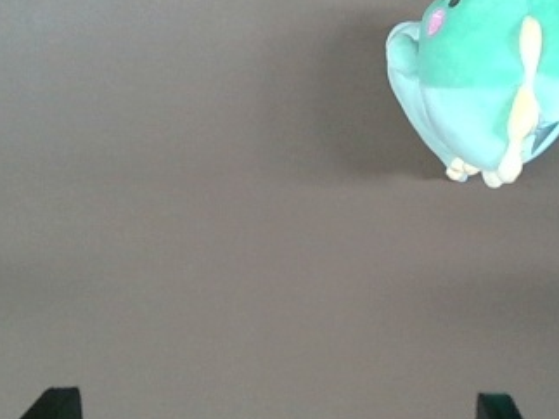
How far is it from pixel (x=364, y=199) over to pixel (x=234, y=290)? I need it in centimetres. Tell me briefly. About 13.7 cm.
Say the depth of the plush located at (x=494, y=73). I need it in centimetres. Answer in a sentence. The plush located at (x=494, y=73) sits about 36.2 cm away.
i need the depth for pixel (x=218, y=16)
I need it in centimetres. Answer in a sentence. Pixel (x=218, y=16) sits about 53.7 cm away.
Could you check if pixel (x=234, y=290) is closer to the camera than 100 cm? yes
If I drew a straight line from pixel (x=218, y=16) to the plush located at (x=494, y=73), how long would it be? I need it in centimetres. Tell me briefly. About 25.6 cm, straight-line.
How far does the camera sit from pixel (x=539, y=234)? I need it in centimetres. Answer in a sentence. I'd estimate 55.7 cm.
What's the distance to pixel (x=291, y=314) from the camera position? I need it in centimetres. Answer in a sentence. Pixel (x=291, y=314) sits about 59.0 cm away.
Compute the depth of pixel (x=558, y=276) in camera coordinates. I need it in centimetres. Tell me briefly. Depth: 56.4 cm.
